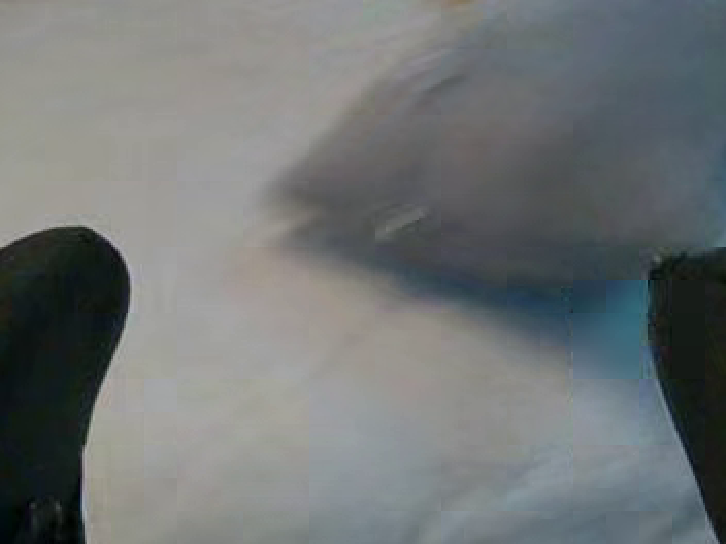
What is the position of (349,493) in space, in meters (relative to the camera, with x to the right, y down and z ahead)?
(-0.007, 0.110, 0.430)

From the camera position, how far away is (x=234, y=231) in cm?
60.9

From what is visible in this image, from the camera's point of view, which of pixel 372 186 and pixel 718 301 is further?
pixel 372 186

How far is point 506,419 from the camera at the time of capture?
456mm

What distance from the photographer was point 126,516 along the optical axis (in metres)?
0.426

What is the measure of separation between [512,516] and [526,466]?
26 mm

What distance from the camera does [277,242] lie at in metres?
0.591

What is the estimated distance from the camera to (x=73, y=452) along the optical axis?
84mm

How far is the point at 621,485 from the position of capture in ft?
1.439

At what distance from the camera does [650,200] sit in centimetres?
39.6

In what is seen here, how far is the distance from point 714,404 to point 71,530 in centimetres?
6.6

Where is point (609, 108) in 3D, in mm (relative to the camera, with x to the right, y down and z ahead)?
(121, -81, 422)

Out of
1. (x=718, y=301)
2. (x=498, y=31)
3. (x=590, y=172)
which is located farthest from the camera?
(x=498, y=31)

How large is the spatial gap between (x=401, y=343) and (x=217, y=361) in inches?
4.21

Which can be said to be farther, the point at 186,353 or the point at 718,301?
the point at 186,353

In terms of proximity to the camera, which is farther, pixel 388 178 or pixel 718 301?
pixel 388 178

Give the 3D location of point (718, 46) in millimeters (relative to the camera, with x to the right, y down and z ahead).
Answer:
(204, -130, 489)

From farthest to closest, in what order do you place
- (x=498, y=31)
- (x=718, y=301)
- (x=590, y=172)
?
1. (x=498, y=31)
2. (x=590, y=172)
3. (x=718, y=301)

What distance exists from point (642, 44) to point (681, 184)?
94 millimetres

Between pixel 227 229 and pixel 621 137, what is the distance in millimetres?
302

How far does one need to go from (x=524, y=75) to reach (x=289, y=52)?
50.7cm

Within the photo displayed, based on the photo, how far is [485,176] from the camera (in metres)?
0.433

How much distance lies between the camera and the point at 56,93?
34.05 inches
